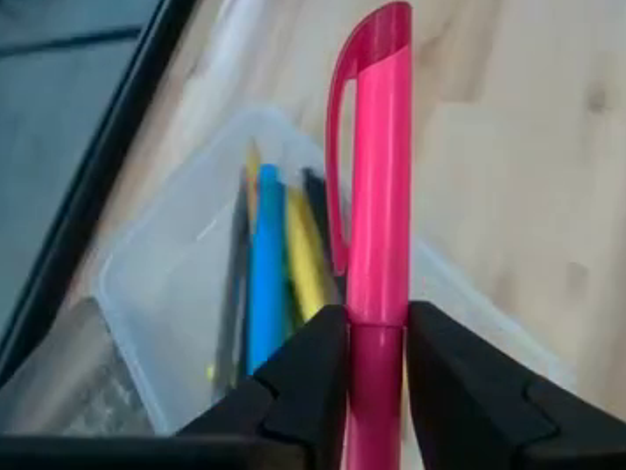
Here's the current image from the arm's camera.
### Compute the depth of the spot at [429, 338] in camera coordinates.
0.087 meters

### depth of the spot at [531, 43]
0.250 meters

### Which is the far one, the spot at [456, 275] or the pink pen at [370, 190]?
The spot at [456, 275]

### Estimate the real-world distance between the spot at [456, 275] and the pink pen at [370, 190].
0.139 meters

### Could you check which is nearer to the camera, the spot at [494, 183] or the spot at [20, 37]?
The spot at [494, 183]

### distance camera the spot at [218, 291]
0.296 meters

